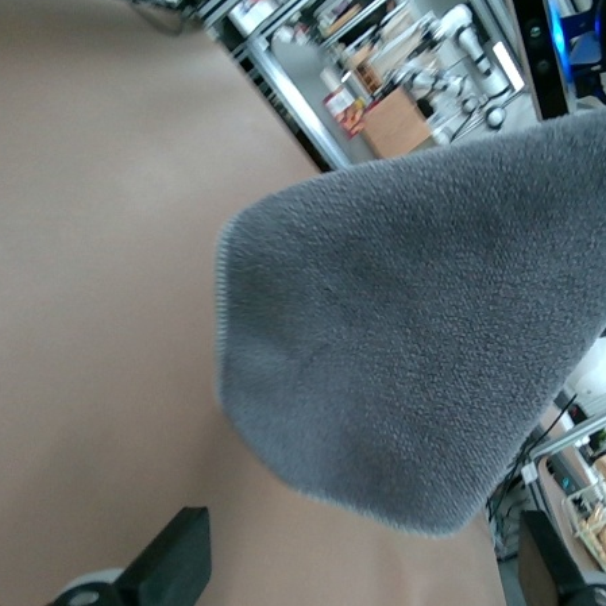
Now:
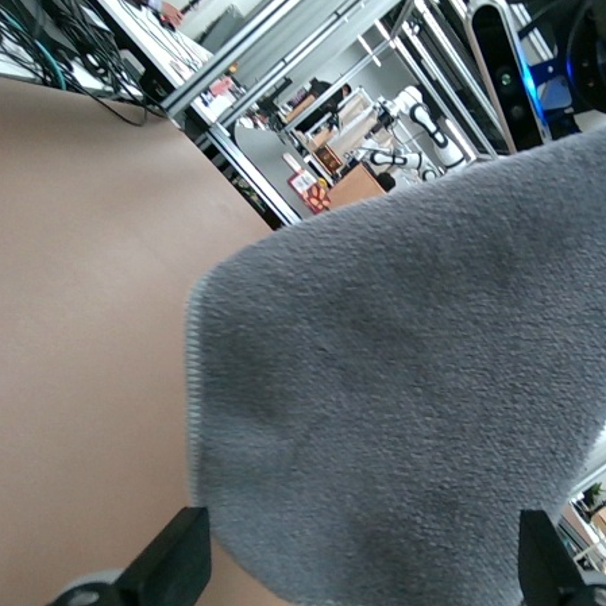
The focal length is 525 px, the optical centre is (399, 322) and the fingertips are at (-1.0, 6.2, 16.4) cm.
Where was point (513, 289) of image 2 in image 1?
[498, 252]
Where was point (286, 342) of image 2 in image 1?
[297, 281]
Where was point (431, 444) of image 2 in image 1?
[413, 377]
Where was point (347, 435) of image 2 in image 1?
[345, 361]
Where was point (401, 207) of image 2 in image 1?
[402, 173]
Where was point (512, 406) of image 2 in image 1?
[483, 353]
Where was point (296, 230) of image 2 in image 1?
[310, 185]
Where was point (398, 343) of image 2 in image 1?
[393, 289]
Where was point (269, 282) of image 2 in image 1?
[284, 231]
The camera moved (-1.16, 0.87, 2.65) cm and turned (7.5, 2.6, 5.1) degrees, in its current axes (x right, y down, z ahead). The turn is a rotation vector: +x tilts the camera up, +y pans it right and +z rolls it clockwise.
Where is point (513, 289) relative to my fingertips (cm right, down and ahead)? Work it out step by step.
Same point in image 1: (498, 252)
Lens distortion: small
Corrected for the turn = (498, 252) rotated by (-7.5, -2.6, -5.1) degrees = (469, 314)
Shift in x = 469 - 513 = -44 px
Pixels from centre = 469 - 399 = 70 px
Depth = (focal length * move right - pixels from centre * move ahead) / shift = (525 * (-1.16) - 70 * 2.65) / (-44) = (-609 - 185.5) / (-44) = -794.5 / (-44) = 18.1 cm
Right of the camera = (x - centre x) * depth / focal length = (513 - 399) * 18.1 / 525 = 3.9 cm
Down from the camera = (y - centre y) * depth / focal length = (289 - 322) * 18.1 / 525 = -1.1 cm
From the fingertips = (right, down, depth) - fingertips = (3.9, -1.1, 18.1) - (-1.0, 6.2, 16.4) = (4.9, -7.3, 1.7) cm
Between the fingers? no
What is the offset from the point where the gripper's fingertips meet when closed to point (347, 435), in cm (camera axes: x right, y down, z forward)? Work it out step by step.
Same point in image 1: (345, 361)
Lens distortion: small
Corrected for the turn = (345, 361) rotated by (-7.5, -2.6, -5.1) degrees = (326, 437)
Shift in x = 326 - 347 = -21 px
Pixels from centre = 326 - 399 = -73 px
Depth = (focal length * move right - pixels from centre * move ahead) / shift = (525 * (-1.16) - (-73) * 2.65) / (-21) = (-609 - (-193.45)) / (-21) = -415.55 / (-21) = 19.8 cm
Right of the camera = (x - centre x) * depth / focal length = (347 - 399) * 19.8 / 525 = -2.0 cm
Down from the camera = (y - centre y) * depth / focal length = (435 - 322) * 19.8 / 525 = 4.3 cm
From the fingertips = (right, down, depth) - fingertips = (-2.0, 4.3, 19.8) - (-1.0, 6.2, 16.4) = (-1.0, -1.9, 3.4) cm
Between the fingers? no
